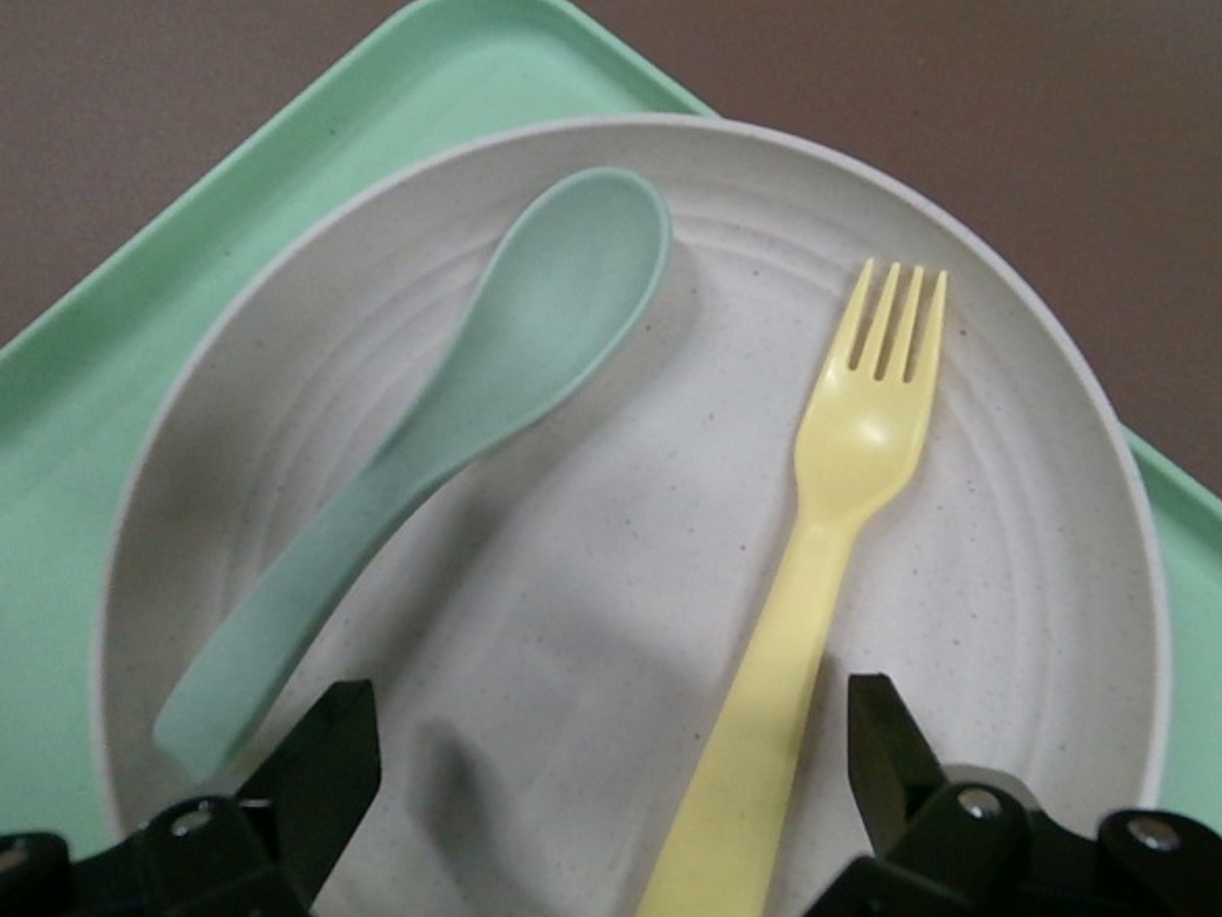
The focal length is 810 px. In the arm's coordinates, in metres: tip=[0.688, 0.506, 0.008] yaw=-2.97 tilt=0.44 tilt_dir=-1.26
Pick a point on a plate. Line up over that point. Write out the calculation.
Plate: pixel (547, 631)
Going straight down, the gripper lands at: (617, 714)
Gap right in the picture ≈ -0.014 m
Gap up in the picture ≈ 0.017 m
Picture right, in the arm's axes = (cos(yaw), sin(yaw)) = (cos(-2.97), sin(-2.97)) = (-0.985, -0.171)
Picture up, in the arm's axes = (-sin(yaw), cos(yaw)) = (0.171, -0.985)
Move = gap right × picture right + gap up × picture up = -0.014 × (-0.985, -0.171) + 0.017 × (0.171, -0.985) = (0.017, -0.014) m
New position = tip + move = (0.688, 0.506) + (0.017, -0.014) = (0.705, 0.492) m
Length of the move = √(0.017² + (-0.014)²) = 0.022 m
Lined up to begin with (within 0.02 m)? 0.022 ≥ 0.02, so no
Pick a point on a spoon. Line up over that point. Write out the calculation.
Spoon: pixel (574, 271)
Going straight down, the gripper lands at: (617, 714)
Gap right in the picture ≈ -0.007 m
Gap up in the picture ≈ 0.093 m
Picture right, in the arm's axes = (cos(yaw), sin(yaw)) = (cos(-2.97), sin(-2.97)) = (-0.985, -0.171)
Picture up, in the arm's axes = (-sin(yaw), cos(yaw)) = (0.171, -0.985)
Move = gap right × picture right + gap up × picture up = -0.007 × (-0.985, -0.171) + 0.093 × (0.171, -0.985) = (0.023, -0.090) m
New position = tip + move = (0.688, 0.506) + (0.023, -0.090) = (0.711, 0.416) m
Length of the move = √(0.023² + (-0.090)²) = 0.093 m
Lined up to begin with (within 0.02 m)? 0.093 ≥ 0.02, so no
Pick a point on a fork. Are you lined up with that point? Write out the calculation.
Fork: pixel (869, 406)
Going straight down, the gripper lands at: (617, 714)
Gap right in the picture ≈ 0.055 m
Gap up in the picture ≈ 0.060 m
Picture right, in the arm's axes = (cos(yaw), sin(yaw)) = (cos(-2.97), sin(-2.97)) = (-0.985, -0.171)
Picture up, in the arm's axes = (-sin(yaw), cos(yaw)) = (0.171, -0.985)
Move = gap right × picture right + gap up × picture up = 0.055 × (-0.985, -0.171) + 0.060 × (0.171, -0.985) = (-0.044, -0.069) m
New position = tip + move = (0.688, 0.506) + (-0.044, -0.069) = (0.644, 0.437) m
Length of the move = √((-0.044)² + (-0.069)²) = 0.082 m
Lined up (within 0.02 m)? 0.082 ≥ 0.02, so no
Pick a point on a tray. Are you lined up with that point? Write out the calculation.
Tray: pixel (479, 59)
Going straight down, the gripper lands at: (617, 714)
Gap right in the picture ≈ -0.037 m
Gap up in the picture ≈ 0.164 m
Picture right, in the arm's axes = (cos(yaw), sin(yaw)) = (cos(-2.97), sin(-2.97)) = (-0.985, -0.171)
Picture up, in the arm's axes = (-sin(yaw), cos(yaw)) = (0.171, -0.985)
Move = gap right × picture right + gap up × picture up = -0.037 × (-0.985, -0.171) + 0.164 × (0.171, -0.985) = (0.064, -0.155) m
New position = tip + move = (0.688, 0.506) + (0.064, -0.155) = (0.752, 0.351) m
Length of the move = √(0.064² + (-0.155)²) = 0.168 m
Lined up (within 0.02 m)? 0.168 ≥ 0.02, so no
